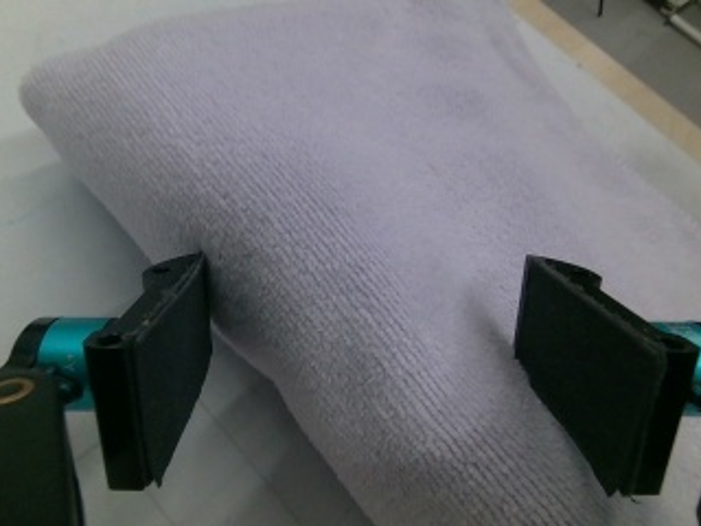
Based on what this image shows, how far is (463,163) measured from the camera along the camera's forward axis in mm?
142

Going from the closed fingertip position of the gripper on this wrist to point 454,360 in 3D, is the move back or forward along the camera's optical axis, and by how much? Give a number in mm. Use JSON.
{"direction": "back", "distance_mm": 28}

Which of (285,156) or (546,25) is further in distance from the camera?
(546,25)

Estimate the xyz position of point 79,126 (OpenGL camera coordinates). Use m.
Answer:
(-0.061, 0.031, -0.103)

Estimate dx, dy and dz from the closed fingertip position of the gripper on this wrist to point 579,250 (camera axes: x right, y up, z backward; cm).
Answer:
(7.0, 1.1, -4.1)

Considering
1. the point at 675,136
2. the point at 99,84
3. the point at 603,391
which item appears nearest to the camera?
the point at 603,391

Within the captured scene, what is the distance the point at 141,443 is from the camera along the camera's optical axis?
6.3 cm

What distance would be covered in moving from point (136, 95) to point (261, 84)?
0.092ft

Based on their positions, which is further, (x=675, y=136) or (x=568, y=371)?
(x=675, y=136)

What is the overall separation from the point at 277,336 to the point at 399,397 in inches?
0.93

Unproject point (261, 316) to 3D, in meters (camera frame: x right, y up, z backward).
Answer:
(-0.016, -0.010, -0.085)

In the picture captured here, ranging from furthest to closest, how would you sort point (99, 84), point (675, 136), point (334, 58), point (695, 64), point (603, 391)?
point (695, 64)
point (675, 136)
point (334, 58)
point (99, 84)
point (603, 391)

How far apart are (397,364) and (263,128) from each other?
52 millimetres

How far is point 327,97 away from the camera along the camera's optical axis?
0.116 metres

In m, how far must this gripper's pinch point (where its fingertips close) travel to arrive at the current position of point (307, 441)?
0.038

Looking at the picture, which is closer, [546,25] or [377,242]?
[377,242]

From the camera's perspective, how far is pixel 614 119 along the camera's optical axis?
273 millimetres

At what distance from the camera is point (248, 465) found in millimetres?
108

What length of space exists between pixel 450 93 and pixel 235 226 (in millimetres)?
111

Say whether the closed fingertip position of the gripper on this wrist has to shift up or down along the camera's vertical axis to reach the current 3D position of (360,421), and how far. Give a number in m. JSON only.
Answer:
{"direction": "down", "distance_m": 0.019}

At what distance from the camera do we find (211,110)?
9.1 cm

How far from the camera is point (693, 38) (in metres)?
2.598

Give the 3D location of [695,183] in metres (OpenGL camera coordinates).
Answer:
(0.186, 0.043, -0.269)

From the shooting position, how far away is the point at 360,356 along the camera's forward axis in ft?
0.267

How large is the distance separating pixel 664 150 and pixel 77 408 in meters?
0.312

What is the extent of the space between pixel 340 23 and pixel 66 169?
0.094m

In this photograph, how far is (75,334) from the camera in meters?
0.069
